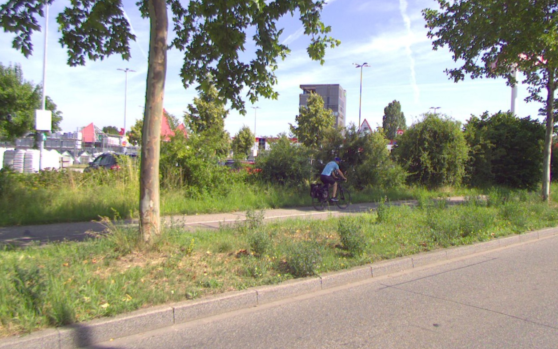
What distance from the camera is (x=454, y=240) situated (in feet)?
26.1

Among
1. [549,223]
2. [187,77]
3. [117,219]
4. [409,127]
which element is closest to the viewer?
[117,219]

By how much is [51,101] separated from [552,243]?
171 feet

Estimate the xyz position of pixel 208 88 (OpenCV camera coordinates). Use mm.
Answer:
(-1520, -1780, 9550)

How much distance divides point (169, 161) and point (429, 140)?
14.1 m

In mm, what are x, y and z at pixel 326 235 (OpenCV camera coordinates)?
(890, 1106, 8264)

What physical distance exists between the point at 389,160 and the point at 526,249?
53.7 feet

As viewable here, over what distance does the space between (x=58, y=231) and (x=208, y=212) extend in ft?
15.4

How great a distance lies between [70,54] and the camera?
9.03m

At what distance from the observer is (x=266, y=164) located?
682 inches

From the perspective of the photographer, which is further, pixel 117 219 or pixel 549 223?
pixel 549 223

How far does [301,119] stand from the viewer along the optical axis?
94.4 ft

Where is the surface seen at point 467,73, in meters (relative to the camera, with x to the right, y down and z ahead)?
(7.10, -3.66, 16.40)

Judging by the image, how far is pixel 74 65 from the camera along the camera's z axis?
905cm

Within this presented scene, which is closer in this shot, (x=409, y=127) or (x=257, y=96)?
(x=257, y=96)

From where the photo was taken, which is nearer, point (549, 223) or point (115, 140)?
point (549, 223)

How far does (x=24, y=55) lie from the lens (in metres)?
7.52

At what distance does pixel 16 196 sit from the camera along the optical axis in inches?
468

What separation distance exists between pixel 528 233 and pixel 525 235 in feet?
0.60

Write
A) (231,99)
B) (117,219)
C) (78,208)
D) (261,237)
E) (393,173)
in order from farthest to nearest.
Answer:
(393,173) → (78,208) → (231,99) → (261,237) → (117,219)

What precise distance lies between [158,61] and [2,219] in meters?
6.95

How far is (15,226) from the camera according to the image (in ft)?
33.4

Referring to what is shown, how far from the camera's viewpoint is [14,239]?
863cm
